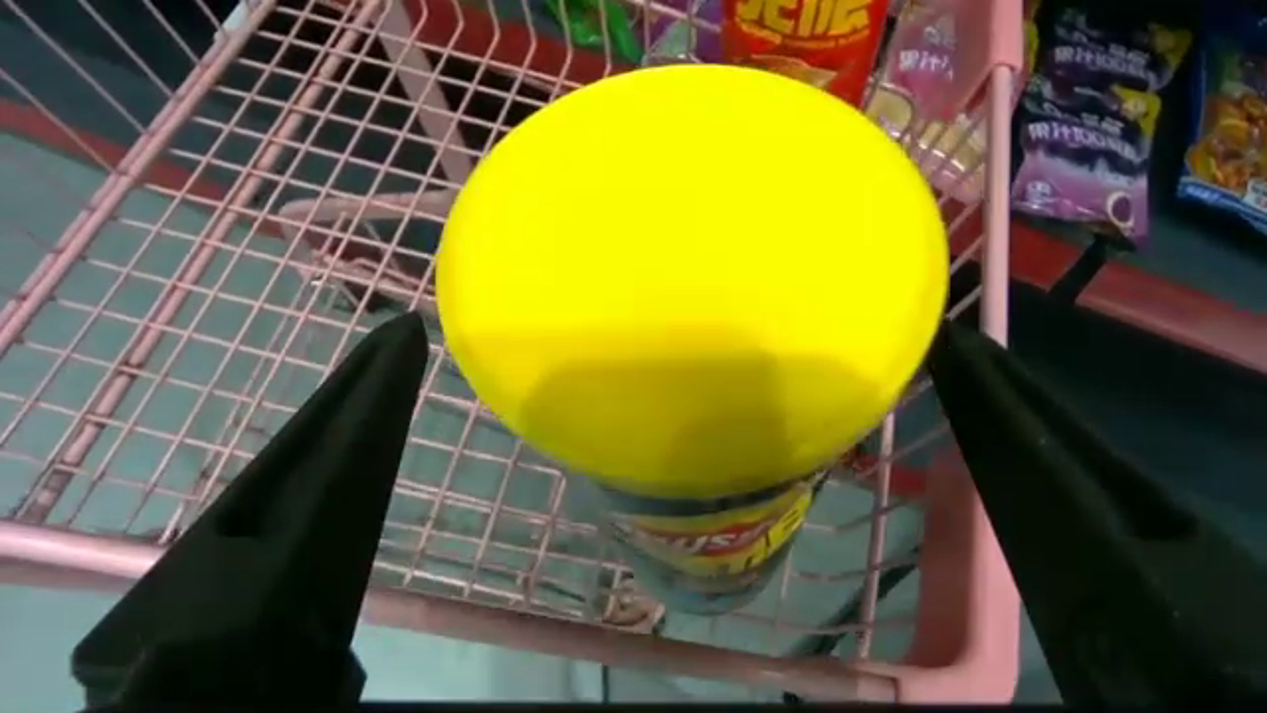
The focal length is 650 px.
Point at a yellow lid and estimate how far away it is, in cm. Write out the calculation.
Pixel: (693, 256)
Endpoints: (481, 163), (901, 389)
Span in the image = √((901 - 481)² + (389 - 163)²) = 477 px
True span ≈ 6.9 cm
Depth = focal length · true span / span in the image = 650 · 6.9 / 477 = 9.4 cm
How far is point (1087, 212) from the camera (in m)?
0.492
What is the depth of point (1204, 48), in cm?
55.2
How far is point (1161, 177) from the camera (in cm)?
52.4
